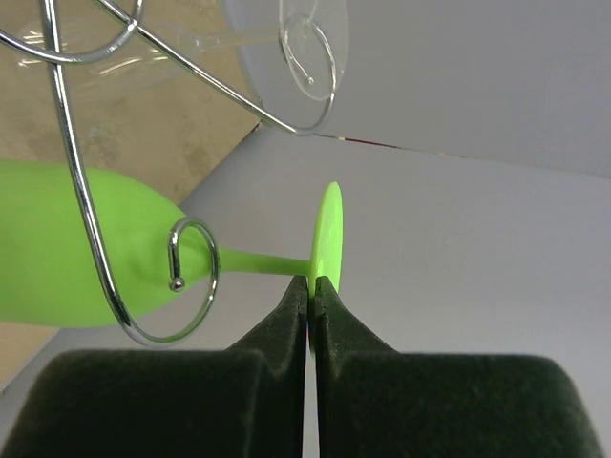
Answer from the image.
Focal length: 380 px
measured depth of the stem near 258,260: 0.160 m
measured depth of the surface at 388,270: 0.461 m
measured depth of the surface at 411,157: 0.583 m
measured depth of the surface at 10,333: 0.399 m
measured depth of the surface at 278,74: 0.609 m
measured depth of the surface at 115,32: 0.413 m
